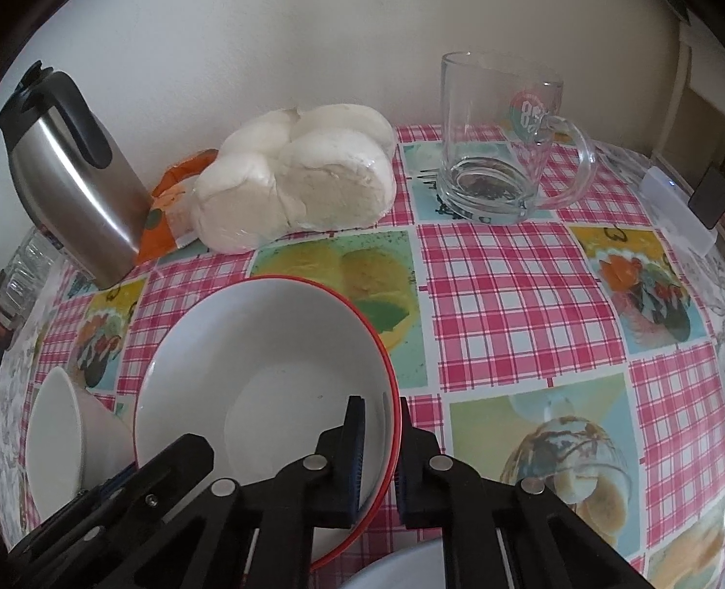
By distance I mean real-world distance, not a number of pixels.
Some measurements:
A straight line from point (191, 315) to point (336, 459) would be 9.2 cm long.
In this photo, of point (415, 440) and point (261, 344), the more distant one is point (261, 344).
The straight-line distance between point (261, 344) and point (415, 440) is 9.1 cm.
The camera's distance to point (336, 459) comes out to 7.7 cm.
